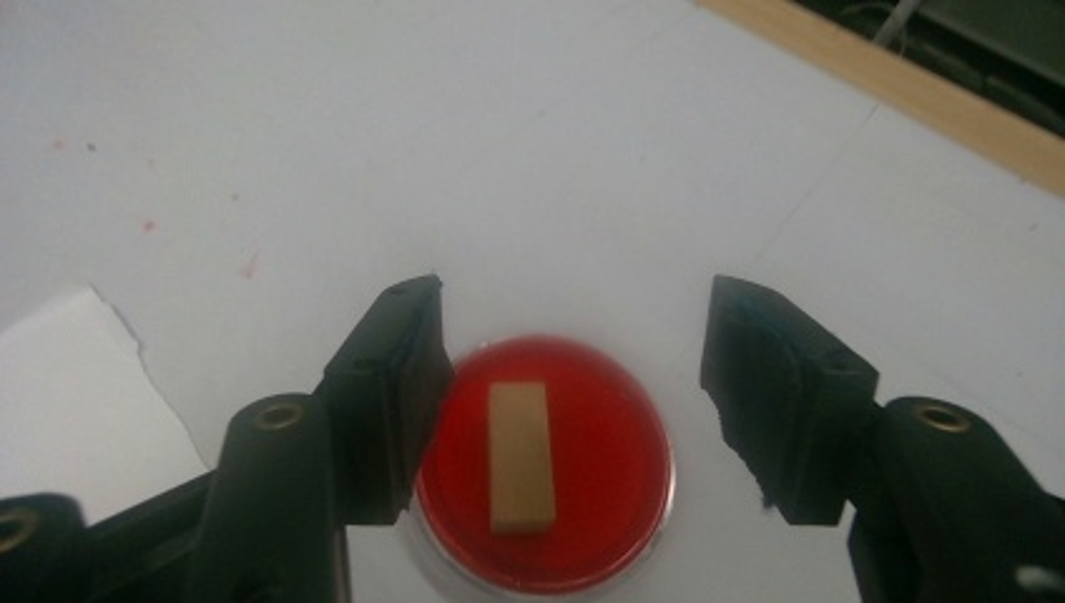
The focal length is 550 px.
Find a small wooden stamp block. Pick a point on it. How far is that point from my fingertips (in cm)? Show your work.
Where the fingertips would meet: at (574, 333), depth ≈ 11.2 cm
Small wooden stamp block: at (521, 453), depth ≈ 13.5 cm
Forward = object depth − fingertip depth = 13.5 − 11.2 = 2.3 cm
Right of the fingertips ≈ -1.1 cm
Down from the fingertips ≈ 3.1 cm
Total distance = √(forward² + right² + down²) = √(2.3² + (-1.1)² + 3.1²) = 4.0 cm
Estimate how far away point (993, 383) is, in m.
0.210
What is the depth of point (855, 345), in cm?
21.1
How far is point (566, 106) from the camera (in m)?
0.267
